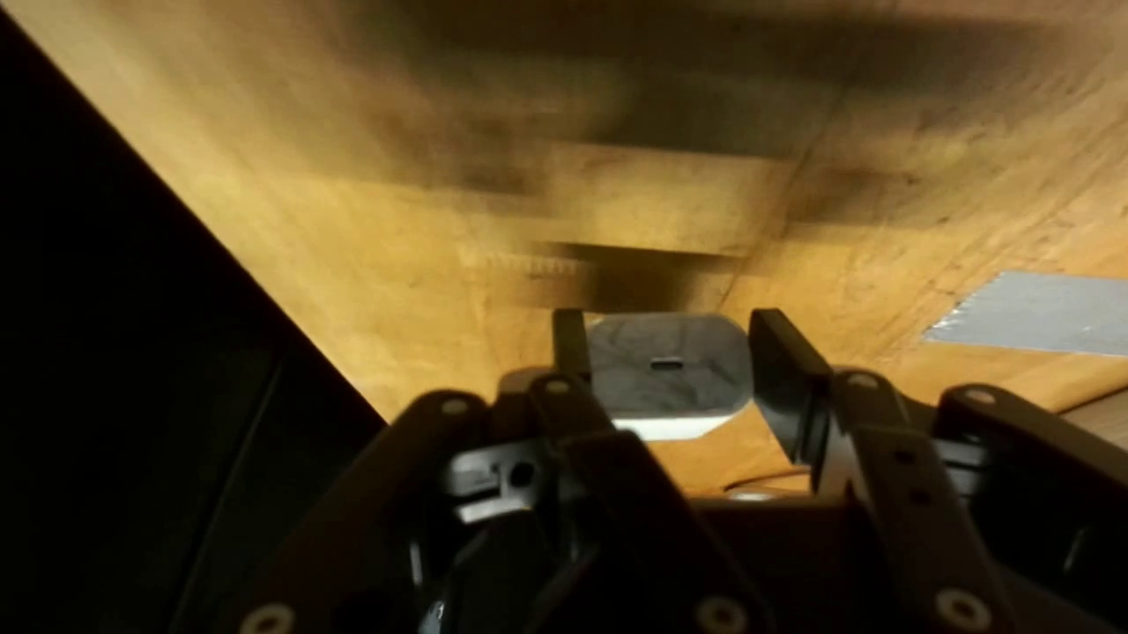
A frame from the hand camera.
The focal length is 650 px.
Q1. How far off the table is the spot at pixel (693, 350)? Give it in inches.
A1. 1.1

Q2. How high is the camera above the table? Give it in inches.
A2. 3.4

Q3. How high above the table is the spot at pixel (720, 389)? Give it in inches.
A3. 1.5

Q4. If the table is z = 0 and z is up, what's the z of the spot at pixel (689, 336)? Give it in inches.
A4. 1.0

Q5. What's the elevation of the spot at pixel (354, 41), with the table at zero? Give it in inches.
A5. 0.0

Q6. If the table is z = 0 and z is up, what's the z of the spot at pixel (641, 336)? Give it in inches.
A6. 1.0

